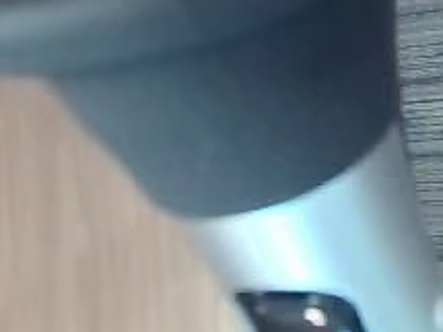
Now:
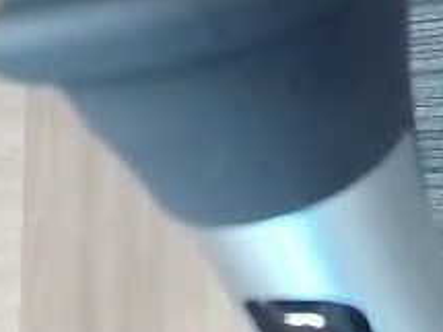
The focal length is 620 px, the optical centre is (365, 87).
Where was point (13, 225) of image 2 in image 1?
out of view
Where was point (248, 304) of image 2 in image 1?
on the gripper
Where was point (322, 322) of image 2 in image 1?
on the gripper
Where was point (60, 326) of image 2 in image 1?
out of view
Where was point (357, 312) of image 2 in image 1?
on the gripper
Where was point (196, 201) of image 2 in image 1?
on the gripper
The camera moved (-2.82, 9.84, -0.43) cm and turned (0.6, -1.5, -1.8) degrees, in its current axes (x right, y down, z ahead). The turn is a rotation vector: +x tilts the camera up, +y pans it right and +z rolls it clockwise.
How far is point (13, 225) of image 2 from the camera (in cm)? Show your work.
Same point in image 1: out of view, so can't triangulate
Depth by eye: about 78.8 cm
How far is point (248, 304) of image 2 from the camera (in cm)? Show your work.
Same point in image 1: it moves with the camera, so can't triangulate
Depth by eye: about 6.9 cm
